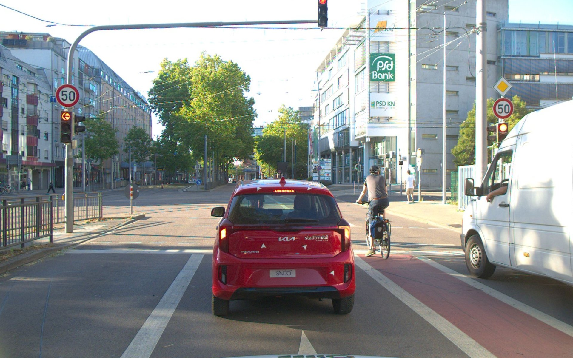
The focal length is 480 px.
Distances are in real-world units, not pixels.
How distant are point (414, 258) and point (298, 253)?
5.04 m

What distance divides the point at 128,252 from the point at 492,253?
6814mm

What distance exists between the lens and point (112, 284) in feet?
22.7

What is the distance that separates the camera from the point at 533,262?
637 cm

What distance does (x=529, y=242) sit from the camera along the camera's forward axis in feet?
21.1

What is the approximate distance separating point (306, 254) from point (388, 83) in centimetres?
6465

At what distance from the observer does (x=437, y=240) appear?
12.5 m

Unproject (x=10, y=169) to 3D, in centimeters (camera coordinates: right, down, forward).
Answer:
(-3264, -71, 5597)

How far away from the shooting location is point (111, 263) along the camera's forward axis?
8491mm

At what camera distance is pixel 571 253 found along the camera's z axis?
5.65 meters

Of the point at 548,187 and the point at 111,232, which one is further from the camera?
the point at 111,232

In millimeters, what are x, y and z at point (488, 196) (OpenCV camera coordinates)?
(3094, 306, 7545)

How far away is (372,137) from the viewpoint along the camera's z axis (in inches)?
2897

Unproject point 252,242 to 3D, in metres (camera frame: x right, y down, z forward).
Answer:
(-0.41, 0.66, 5.04)

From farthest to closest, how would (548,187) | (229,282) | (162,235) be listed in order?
1. (162,235)
2. (548,187)
3. (229,282)

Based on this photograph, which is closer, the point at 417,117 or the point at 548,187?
the point at 548,187

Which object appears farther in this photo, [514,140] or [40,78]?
[40,78]

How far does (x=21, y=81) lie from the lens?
64.8 m

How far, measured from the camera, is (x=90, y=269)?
7985 mm

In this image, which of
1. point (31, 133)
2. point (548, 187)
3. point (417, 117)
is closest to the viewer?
point (548, 187)

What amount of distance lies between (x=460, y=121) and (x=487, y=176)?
59576 millimetres

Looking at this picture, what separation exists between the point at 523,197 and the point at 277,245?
3716 millimetres

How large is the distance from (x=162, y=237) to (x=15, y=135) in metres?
61.6
